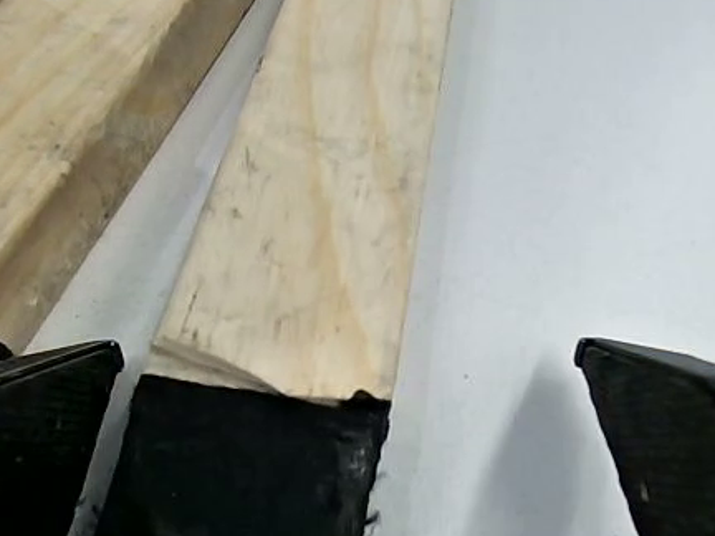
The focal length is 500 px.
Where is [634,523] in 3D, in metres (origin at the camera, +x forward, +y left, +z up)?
(0.076, -0.044, -0.040)

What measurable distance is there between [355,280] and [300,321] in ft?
0.04

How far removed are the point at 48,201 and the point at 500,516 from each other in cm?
10.4

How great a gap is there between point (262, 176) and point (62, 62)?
5.4 centimetres

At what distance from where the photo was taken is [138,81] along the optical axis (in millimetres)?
115

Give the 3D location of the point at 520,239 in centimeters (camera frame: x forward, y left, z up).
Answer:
(12.7, -4.0, 0.7)

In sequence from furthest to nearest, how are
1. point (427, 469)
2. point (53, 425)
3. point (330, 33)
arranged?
1. point (330, 33)
2. point (427, 469)
3. point (53, 425)

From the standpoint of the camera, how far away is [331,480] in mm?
73

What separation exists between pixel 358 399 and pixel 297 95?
0.07 meters

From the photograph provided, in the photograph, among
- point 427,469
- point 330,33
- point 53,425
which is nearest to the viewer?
point 53,425

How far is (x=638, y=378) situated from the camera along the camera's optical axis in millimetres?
78

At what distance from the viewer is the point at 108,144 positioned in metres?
0.11

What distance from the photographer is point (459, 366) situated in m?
0.11

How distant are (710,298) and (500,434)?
0.07 meters

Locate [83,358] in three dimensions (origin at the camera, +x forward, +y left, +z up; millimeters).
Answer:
(77, 42, -14)

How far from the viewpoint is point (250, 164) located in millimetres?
101

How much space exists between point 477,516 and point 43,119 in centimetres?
11.5

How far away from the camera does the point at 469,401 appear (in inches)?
4.08

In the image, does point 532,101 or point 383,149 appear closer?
point 383,149

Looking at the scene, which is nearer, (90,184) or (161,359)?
(161,359)

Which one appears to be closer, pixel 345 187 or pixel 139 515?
pixel 139 515

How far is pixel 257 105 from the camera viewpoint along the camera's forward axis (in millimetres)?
110

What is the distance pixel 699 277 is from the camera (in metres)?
0.12
